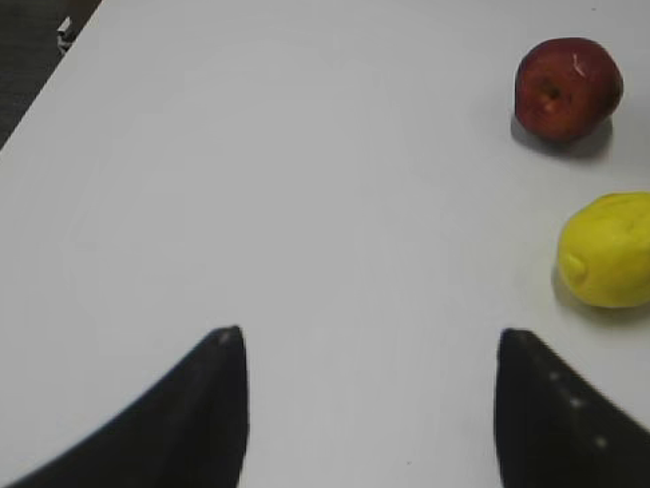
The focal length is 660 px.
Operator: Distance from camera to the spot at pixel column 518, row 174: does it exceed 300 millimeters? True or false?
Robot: true
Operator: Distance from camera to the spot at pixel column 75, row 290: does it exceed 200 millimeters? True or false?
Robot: true
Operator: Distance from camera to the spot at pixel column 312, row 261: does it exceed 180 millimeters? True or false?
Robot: true
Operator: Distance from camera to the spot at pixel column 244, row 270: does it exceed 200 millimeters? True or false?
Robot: true
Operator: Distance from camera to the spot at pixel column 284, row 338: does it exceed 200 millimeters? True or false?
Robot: true
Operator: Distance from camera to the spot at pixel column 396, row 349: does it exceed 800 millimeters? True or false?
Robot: false
